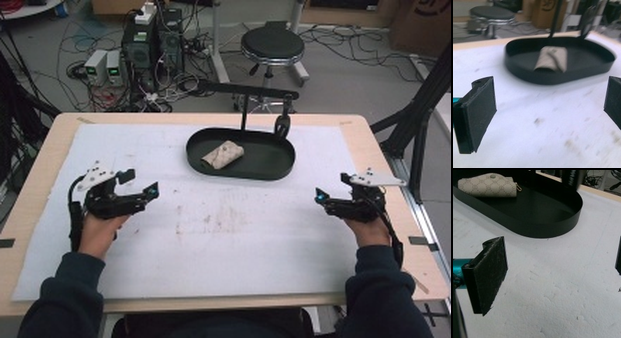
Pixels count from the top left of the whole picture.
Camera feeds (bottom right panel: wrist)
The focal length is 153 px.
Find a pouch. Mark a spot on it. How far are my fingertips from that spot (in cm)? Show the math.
Where the fingertips would meet: at (561, 262), depth ≈ 11.2 cm
Pouch: at (486, 187), depth ≈ 29.1 cm
Ahead = object depth − fingertip depth = 29.1 − 11.2 = 17.9 cm
Right of the fingertips ≈ -12.9 cm
Down from the fingertips ≈ -13.5 cm
Straight-line distance = √(ahead² + right² + down²) = √(17.9² + (-12.9)² + (-13.5)²) = 25.9 cm
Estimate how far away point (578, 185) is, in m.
0.297
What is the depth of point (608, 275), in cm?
20.7
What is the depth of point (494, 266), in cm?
9.2
